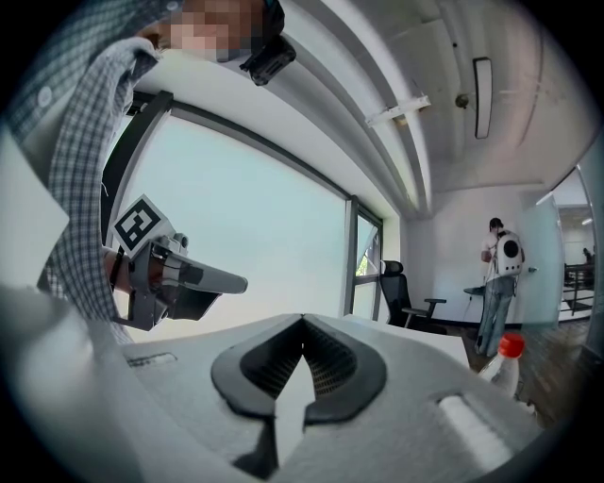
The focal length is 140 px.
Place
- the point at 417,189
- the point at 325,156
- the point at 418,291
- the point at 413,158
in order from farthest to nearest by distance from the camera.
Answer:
the point at 418,291
the point at 417,189
the point at 413,158
the point at 325,156

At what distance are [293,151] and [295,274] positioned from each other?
841 mm

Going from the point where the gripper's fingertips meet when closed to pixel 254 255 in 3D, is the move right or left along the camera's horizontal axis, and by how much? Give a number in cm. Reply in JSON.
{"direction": "left", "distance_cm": 27.4}

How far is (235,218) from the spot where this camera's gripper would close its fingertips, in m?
0.740

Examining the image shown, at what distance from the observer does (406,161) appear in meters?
1.017

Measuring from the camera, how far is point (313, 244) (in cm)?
111.2

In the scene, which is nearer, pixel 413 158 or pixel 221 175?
pixel 221 175

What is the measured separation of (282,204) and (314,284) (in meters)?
0.662

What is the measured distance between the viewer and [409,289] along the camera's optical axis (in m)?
2.223

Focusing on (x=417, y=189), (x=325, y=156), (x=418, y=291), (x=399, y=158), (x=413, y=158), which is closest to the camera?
(x=325, y=156)

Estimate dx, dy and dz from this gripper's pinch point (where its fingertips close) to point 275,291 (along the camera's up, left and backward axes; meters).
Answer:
(-0.265, 0.173, -0.768)

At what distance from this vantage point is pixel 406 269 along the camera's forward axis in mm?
2189

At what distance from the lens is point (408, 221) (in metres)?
2.413

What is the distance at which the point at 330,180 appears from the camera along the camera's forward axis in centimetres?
115.9

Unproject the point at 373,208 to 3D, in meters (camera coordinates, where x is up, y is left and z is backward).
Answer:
(0.407, -0.854, -1.613)

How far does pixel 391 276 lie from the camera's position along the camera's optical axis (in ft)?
4.543

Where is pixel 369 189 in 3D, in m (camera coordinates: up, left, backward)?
(0.485, -0.615, -1.211)

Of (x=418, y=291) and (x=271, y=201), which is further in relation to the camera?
(x=418, y=291)

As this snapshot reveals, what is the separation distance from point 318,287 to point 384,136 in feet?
4.182

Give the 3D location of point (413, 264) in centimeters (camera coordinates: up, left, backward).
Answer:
(-43.3, -205.1, -224.1)

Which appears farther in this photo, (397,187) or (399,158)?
(397,187)

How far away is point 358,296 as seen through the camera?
1621mm

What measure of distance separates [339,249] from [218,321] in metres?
1.117

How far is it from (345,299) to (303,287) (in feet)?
1.797

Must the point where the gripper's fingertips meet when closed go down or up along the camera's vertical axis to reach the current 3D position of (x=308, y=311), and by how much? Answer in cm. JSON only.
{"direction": "down", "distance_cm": 50.4}

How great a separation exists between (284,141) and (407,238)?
2604 millimetres

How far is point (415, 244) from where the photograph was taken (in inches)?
89.32
